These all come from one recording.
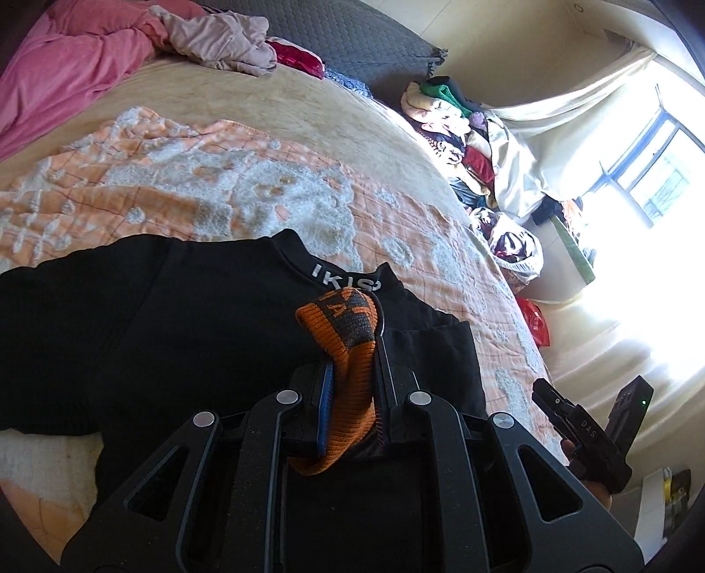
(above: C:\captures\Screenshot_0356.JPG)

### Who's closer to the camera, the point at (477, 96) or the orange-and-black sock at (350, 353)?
The orange-and-black sock at (350, 353).

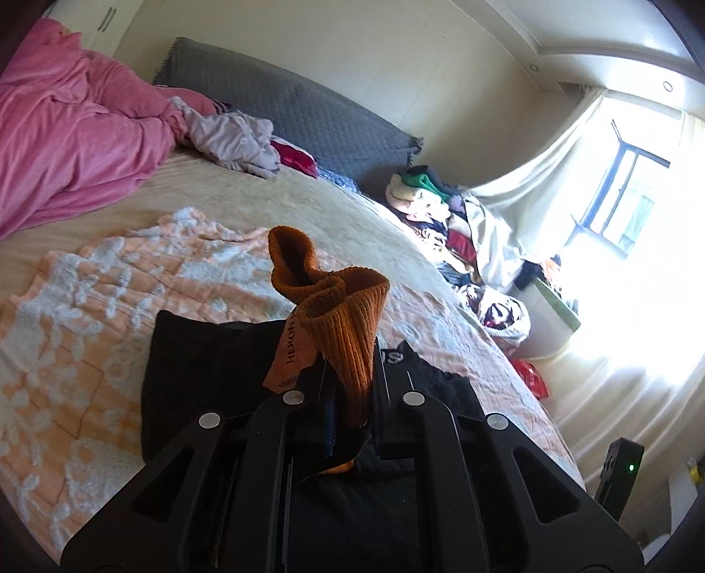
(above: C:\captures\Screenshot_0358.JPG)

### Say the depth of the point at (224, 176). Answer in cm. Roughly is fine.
80 cm.

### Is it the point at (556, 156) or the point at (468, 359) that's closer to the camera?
The point at (468, 359).

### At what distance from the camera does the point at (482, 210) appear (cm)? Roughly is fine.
182 cm.

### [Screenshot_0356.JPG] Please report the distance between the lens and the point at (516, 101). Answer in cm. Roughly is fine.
139 cm.

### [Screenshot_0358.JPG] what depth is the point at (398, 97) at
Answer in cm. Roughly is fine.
188 cm.

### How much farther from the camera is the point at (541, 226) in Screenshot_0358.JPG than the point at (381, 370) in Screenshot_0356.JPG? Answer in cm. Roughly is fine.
164 cm.

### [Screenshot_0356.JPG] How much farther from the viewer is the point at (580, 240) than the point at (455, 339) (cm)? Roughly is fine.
106 cm.

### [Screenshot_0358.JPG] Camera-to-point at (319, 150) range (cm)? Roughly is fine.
178 cm.

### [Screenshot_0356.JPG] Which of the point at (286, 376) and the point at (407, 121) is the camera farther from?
The point at (407, 121).

